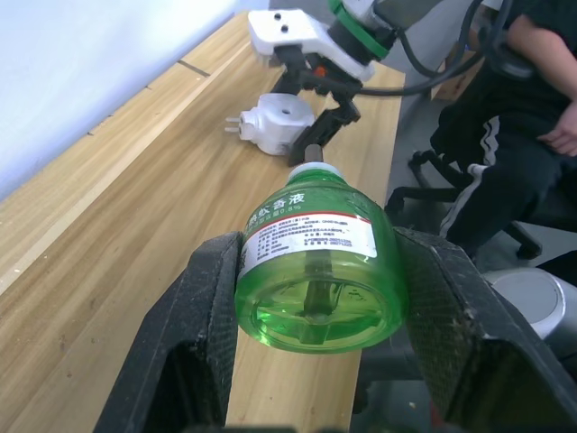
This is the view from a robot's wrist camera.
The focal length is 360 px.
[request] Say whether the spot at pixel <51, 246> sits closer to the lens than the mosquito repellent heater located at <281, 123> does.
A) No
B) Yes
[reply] B
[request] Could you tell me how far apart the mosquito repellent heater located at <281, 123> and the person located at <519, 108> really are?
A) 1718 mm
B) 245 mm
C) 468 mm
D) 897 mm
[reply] D
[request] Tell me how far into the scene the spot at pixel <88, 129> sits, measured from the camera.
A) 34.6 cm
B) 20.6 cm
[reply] A
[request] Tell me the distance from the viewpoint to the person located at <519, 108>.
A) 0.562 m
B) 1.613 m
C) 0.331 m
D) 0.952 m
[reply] D
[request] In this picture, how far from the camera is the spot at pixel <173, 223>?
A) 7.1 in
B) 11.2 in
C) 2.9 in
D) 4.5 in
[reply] B
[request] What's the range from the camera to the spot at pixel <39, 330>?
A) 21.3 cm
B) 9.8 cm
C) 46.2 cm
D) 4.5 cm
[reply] A
